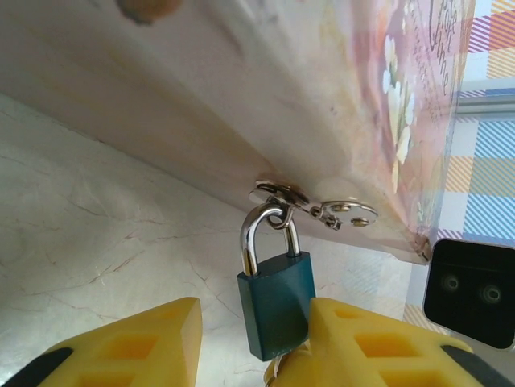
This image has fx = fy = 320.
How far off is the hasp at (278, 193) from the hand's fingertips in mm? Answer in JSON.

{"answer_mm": 36}

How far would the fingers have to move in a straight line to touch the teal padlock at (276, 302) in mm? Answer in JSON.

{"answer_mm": 7}

